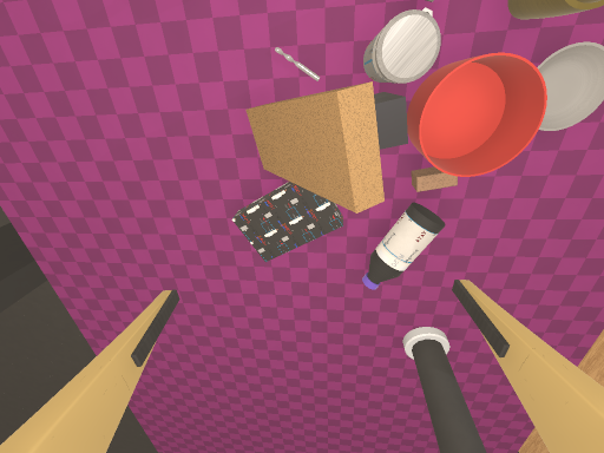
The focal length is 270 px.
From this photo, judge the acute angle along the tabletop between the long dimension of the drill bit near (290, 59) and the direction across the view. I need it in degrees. About 32°
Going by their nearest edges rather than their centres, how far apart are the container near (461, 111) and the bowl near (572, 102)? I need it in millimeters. About 7 millimetres
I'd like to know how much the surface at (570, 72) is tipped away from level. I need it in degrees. About 1°
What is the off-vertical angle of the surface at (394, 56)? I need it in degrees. About 90°
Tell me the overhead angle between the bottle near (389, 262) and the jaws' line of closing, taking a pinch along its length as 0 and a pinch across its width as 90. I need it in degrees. About 60°
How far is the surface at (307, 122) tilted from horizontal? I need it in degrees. About 58°
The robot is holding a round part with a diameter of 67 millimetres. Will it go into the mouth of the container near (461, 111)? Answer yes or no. Yes
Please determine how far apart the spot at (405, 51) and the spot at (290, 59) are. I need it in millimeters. About 175 millimetres
